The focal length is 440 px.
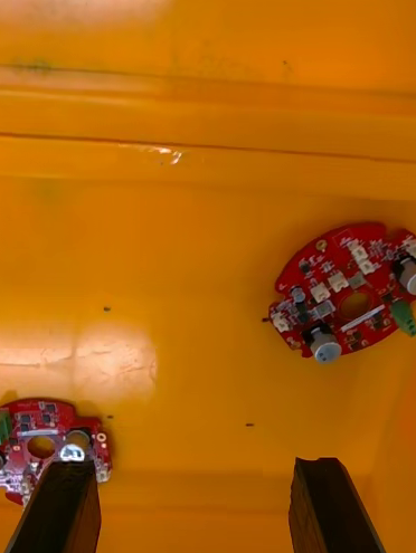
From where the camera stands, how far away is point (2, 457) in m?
0.296

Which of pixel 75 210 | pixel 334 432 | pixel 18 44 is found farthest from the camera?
pixel 334 432

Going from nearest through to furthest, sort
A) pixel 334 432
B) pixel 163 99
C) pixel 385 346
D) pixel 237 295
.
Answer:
pixel 163 99 < pixel 237 295 < pixel 385 346 < pixel 334 432

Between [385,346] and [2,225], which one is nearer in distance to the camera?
[2,225]

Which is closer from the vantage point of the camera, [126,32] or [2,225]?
[126,32]

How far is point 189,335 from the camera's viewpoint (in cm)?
26.9

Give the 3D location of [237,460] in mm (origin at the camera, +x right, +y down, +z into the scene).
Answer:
(21, 133, 321)

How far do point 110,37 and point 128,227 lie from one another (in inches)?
3.62

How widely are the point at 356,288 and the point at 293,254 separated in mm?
40

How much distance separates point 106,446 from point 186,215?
17.2 cm

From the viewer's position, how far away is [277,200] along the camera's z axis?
23.2cm

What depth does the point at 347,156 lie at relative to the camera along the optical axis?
0.526 ft

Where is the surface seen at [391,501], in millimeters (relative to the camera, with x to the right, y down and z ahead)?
(127, 156, 308)

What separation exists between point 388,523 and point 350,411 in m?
0.085

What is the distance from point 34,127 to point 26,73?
0.068 meters

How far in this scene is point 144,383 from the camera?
0.285 metres

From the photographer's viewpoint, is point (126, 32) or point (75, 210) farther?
point (75, 210)

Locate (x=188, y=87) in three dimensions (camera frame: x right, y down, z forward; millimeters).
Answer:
(-9, -86, 198)

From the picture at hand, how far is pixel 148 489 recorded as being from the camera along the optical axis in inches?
13.04

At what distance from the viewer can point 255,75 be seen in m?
0.206

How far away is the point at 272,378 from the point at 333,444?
79 millimetres

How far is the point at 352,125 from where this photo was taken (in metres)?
0.155

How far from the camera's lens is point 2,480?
0.304 meters
